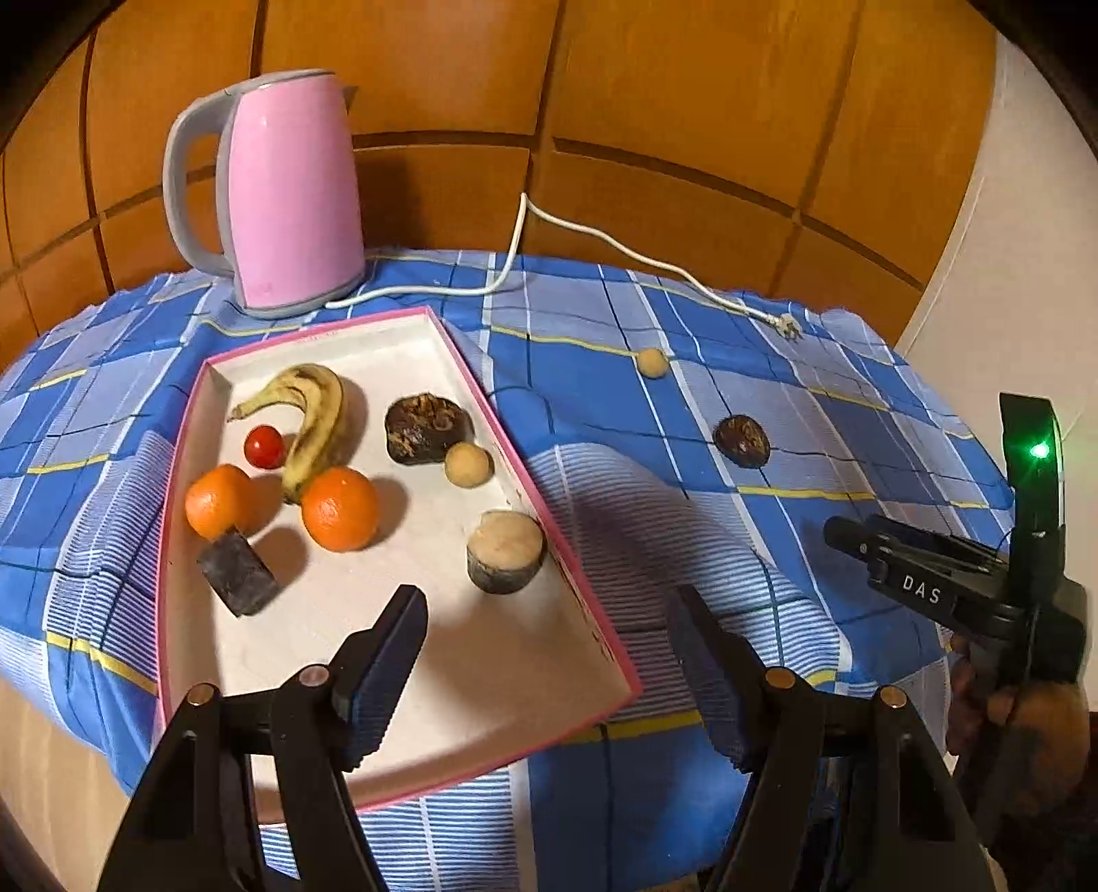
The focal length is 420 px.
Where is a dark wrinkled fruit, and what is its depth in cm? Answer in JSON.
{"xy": [425, 425], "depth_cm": 21.9}
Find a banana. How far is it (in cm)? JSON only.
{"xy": [314, 388], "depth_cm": 22.4}
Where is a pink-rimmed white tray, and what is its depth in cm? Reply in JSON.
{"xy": [512, 673], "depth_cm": 16.5}
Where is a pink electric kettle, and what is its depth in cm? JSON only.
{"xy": [287, 190], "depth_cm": 24.5}
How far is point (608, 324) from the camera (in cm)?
39.4
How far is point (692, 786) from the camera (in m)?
0.139
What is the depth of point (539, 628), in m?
0.180
